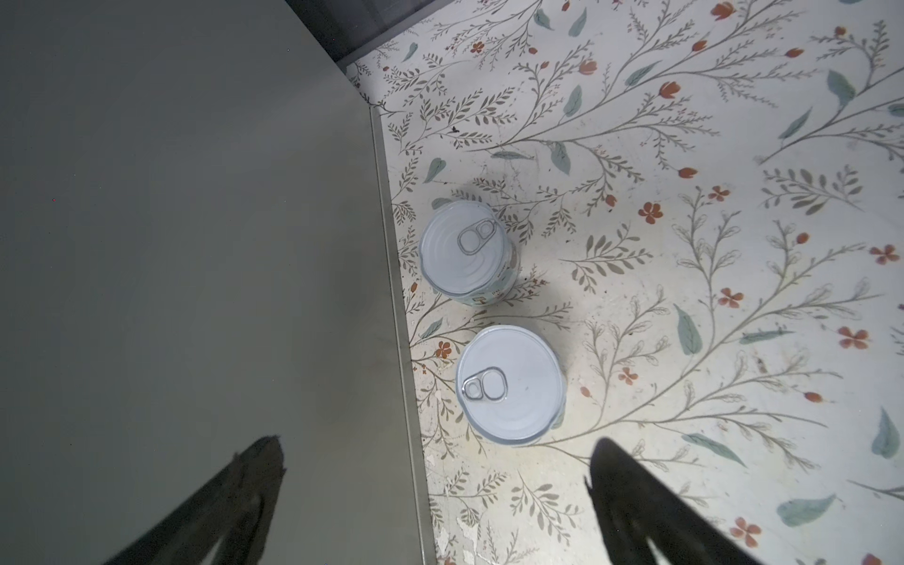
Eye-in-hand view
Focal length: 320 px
The silver-lidded can @ (469, 254) sits 17.3 centimeters from the gripper's fingertips.
